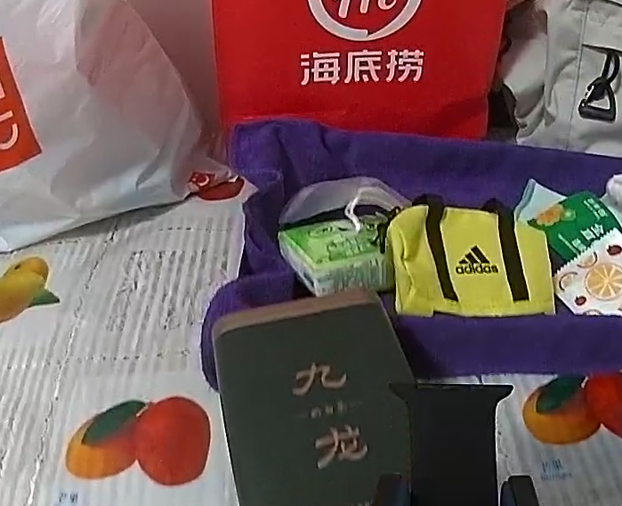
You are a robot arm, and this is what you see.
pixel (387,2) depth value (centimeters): 38.3
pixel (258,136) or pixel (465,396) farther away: pixel (258,136)
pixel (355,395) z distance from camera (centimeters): 20.1
